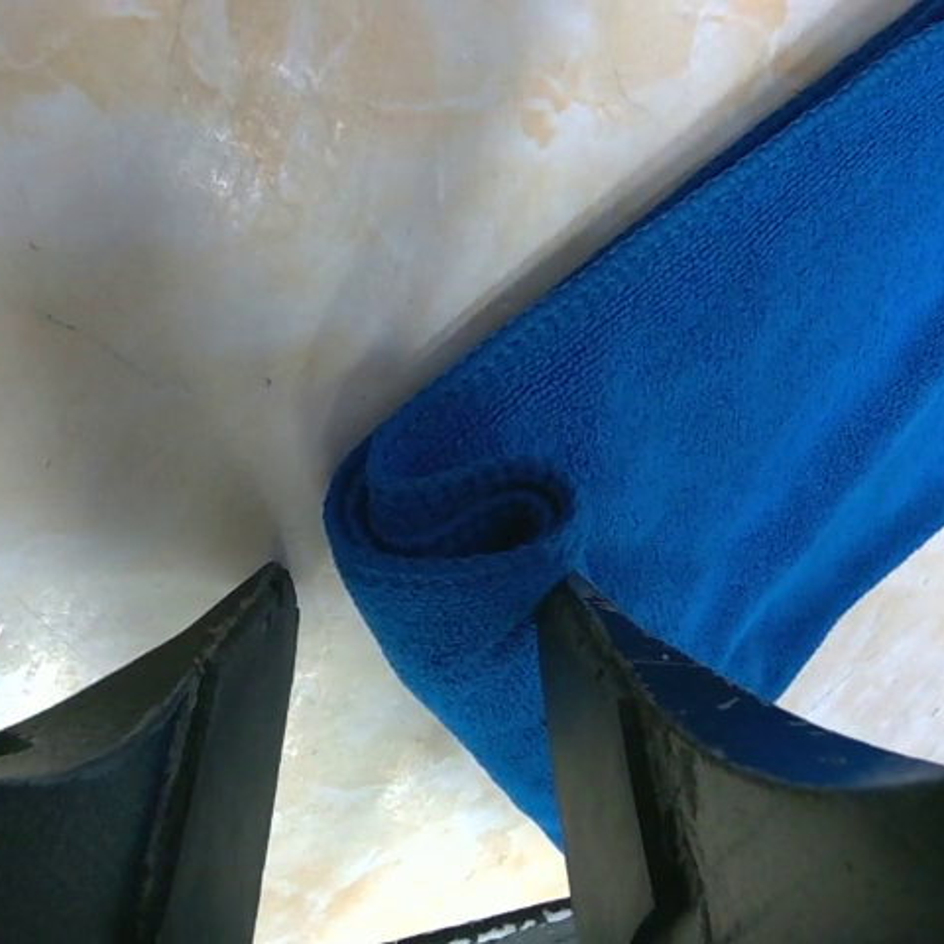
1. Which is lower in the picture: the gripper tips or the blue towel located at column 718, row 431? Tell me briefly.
In the picture, the gripper tips appear lower than the blue towel located at column 718, row 431.
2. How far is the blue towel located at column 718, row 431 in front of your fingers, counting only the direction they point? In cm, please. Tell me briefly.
4.0 cm or so.
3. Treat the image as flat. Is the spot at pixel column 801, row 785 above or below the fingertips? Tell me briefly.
The spot at pixel column 801, row 785 appears below the fingertips in the image.
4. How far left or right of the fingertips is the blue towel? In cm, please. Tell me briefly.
6.4 cm to the right, roughly.
